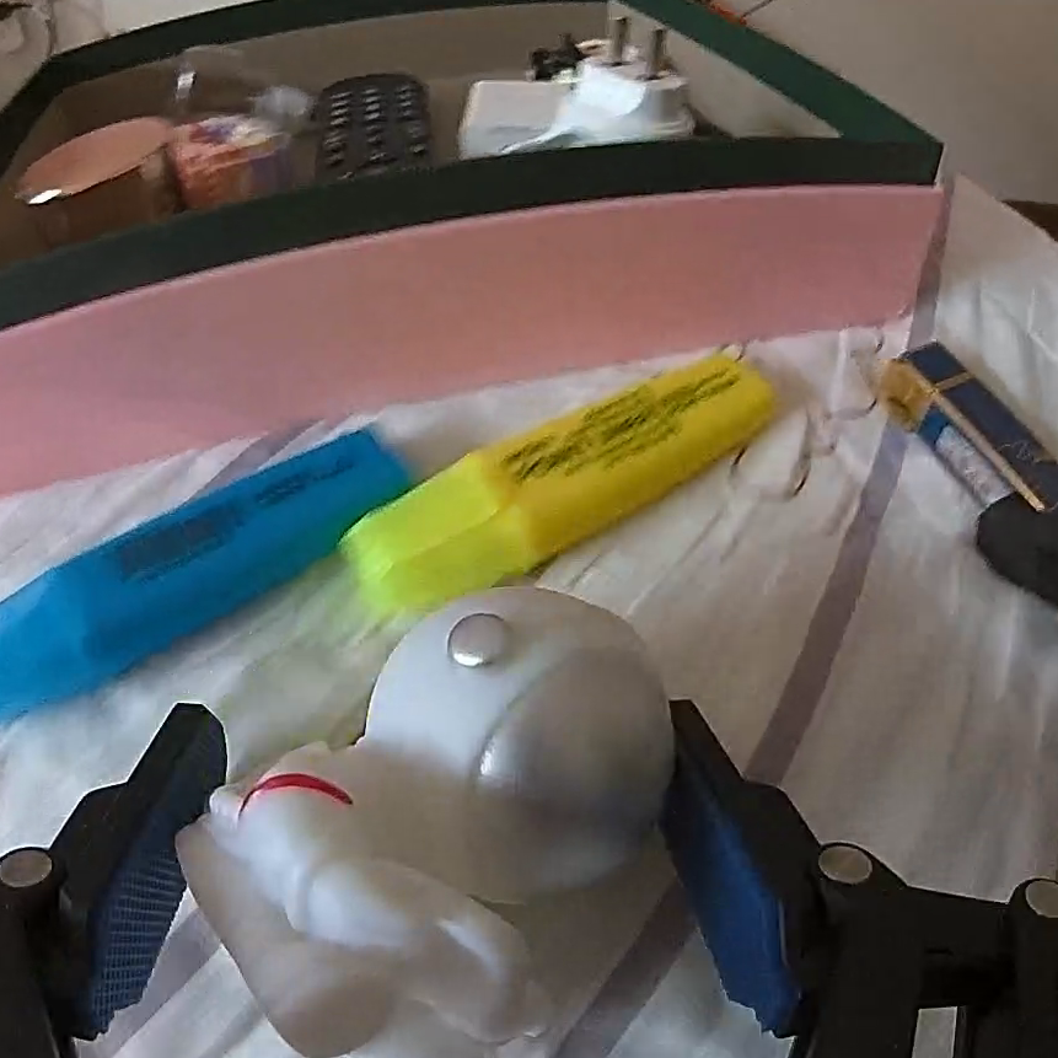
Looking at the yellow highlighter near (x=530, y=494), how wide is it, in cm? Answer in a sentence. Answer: In reality, the yellow highlighter near (x=530, y=494) is 2.4 cm wide.
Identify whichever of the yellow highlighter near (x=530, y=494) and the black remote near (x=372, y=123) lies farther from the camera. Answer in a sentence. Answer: Of the yellow highlighter near (x=530, y=494) and the black remote near (x=372, y=123), the one with the larger depth is the black remote.
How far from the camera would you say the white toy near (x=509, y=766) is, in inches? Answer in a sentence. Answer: Relative to the camera, the white toy near (x=509, y=766) sits at a depth of 3.1 in.
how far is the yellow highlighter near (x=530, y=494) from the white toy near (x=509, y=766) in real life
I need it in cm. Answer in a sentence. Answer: The white toy near (x=509, y=766) and the yellow highlighter near (x=530, y=494) sit about 7.0 cm from each other.
